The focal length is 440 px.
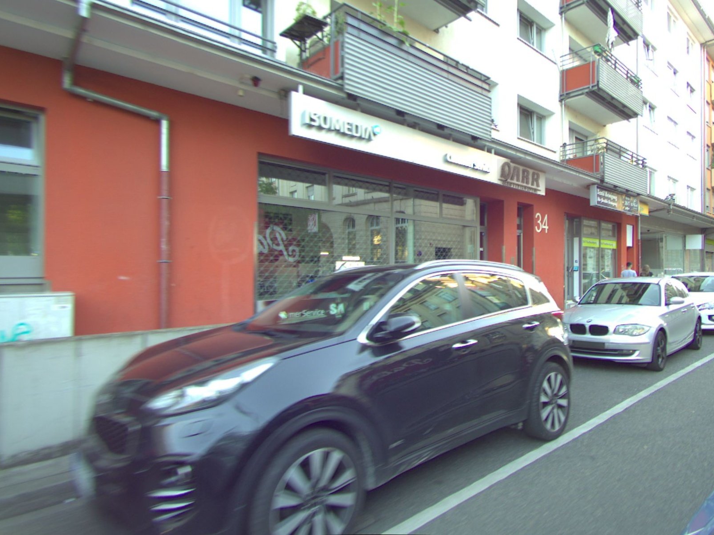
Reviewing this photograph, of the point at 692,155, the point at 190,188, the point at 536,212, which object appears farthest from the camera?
the point at 692,155

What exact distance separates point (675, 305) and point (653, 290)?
180 cm

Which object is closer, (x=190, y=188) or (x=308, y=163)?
(x=190, y=188)

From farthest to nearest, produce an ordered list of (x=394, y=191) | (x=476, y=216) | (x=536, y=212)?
(x=536, y=212), (x=476, y=216), (x=394, y=191)

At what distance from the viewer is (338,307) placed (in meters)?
3.68

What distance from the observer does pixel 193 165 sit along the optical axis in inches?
264

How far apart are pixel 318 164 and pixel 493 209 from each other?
617cm

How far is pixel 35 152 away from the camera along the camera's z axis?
18.6 ft

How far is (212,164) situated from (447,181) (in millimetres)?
5635

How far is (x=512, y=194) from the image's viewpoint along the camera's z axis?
1231 cm

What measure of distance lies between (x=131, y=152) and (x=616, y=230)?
17988mm

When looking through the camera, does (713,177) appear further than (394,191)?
Yes

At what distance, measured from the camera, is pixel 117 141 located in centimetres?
609

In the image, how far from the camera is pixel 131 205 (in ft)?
20.3

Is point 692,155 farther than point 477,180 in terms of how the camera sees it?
Yes

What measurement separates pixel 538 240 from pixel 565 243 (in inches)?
69.6

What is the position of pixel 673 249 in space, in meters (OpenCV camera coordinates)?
(18.21, -0.98, 24.56)

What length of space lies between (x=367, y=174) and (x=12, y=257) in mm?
5827

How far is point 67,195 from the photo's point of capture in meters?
5.74

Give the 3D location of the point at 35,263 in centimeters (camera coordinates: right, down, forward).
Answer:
(-394, -4, 565)

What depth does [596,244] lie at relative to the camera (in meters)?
16.3

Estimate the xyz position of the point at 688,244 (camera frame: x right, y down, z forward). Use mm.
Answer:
(18741, -1235, 24073)

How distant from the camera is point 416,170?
31.8 ft
